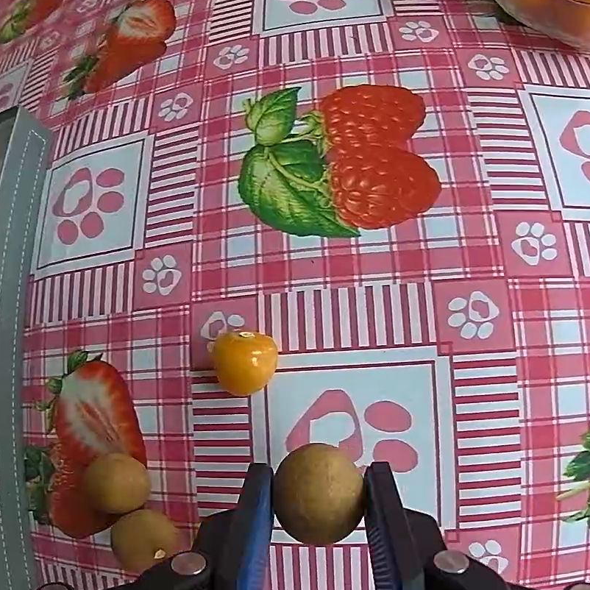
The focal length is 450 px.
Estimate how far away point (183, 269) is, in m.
0.185
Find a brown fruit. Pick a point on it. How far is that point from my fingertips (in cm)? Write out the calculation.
Where the fingertips would meet: at (319, 488), depth ≈ 12.9 cm
Brown fruit: at (318, 493), depth ≈ 10.3 cm
Ahead = object depth - fingertip depth = 10.3 - 12.9 = -2.6 cm
Right of the fingertips ≈ -0.1 cm
Down from the fingertips ≈ -0.6 cm
Distance = √(ahead² + right² + down²) = √((-2.6)² + (-0.1)² + (-0.6)²) = 2.7 cm
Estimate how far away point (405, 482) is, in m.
0.160
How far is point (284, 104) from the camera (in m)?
0.185
